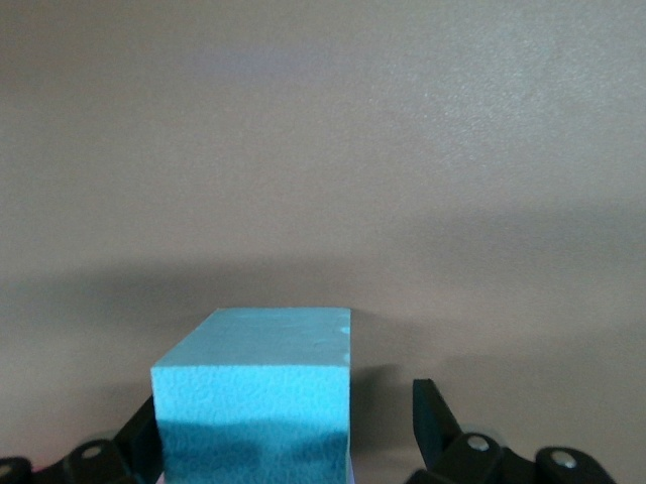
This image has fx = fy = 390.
1. how much left or right till im lined up with the blue block seen at <253, 388>
A rough figure will do.
Left: 10 millimetres
2. What's the depth of the blue block seen at <253, 388> in this frame? A rough figure will do.
112 millimetres
